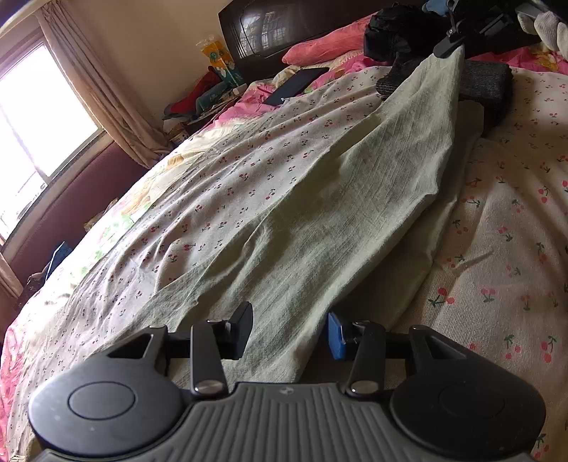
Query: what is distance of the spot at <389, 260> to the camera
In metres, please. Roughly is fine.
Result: 0.16 m from the camera.
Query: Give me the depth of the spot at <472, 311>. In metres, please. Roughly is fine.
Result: Its depth is about 0.12 m.
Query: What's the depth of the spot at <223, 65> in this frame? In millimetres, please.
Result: Roughly 1414 mm.
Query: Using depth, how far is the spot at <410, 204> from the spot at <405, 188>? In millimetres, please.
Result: approx 18 mm
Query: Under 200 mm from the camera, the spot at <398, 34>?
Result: no
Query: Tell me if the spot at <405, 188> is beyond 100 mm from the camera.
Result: yes
